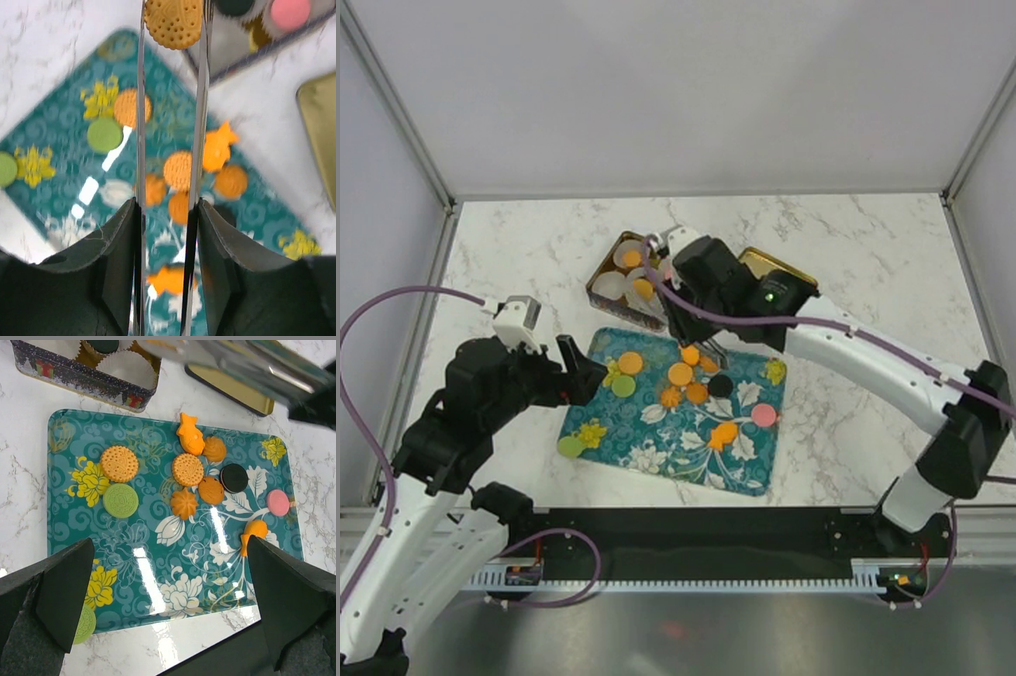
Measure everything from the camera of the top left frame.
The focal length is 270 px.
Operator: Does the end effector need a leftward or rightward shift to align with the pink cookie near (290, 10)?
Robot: Right for the pink cookie near (290, 10).
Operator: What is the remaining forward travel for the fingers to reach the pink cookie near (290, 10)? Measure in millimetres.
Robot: 257 millimeters in the pointing direction.
